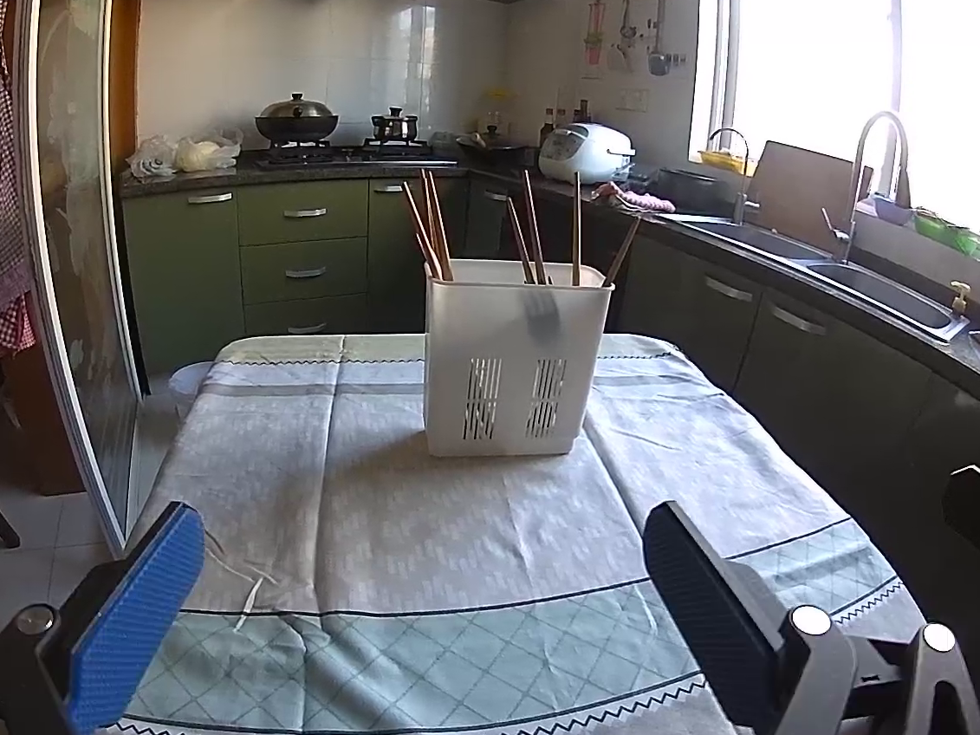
Input: Before the grasp: does the white slotted utensil holder fit within a 2 in grip aperture?
Output: no
Input: Quick one: depth of the table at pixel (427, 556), in inches?
Output: 13.7
Input: Please compare the white slotted utensil holder and the stove and say which is nearer to the camera.
Output: white slotted utensil holder
